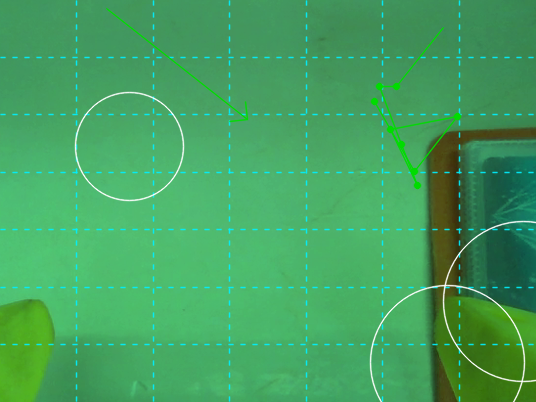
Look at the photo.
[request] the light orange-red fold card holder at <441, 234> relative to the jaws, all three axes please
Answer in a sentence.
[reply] In the tool frame, the light orange-red fold card holder at <441, 234> is offset from the fingertips by 6.5cm to the right, 0.1cm up and 3.5cm forward.
